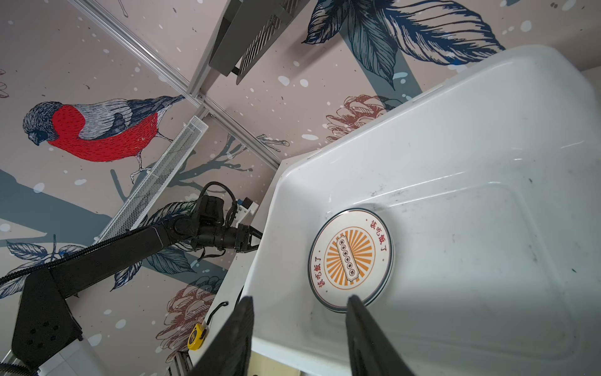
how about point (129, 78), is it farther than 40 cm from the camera Yes.
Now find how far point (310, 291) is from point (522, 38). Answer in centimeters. 52.6 cm.
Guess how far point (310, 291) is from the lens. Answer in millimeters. 425 mm.
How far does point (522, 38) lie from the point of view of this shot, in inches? 12.6 in.
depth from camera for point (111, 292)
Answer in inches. 24.2 in.
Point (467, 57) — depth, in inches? 14.4 in.
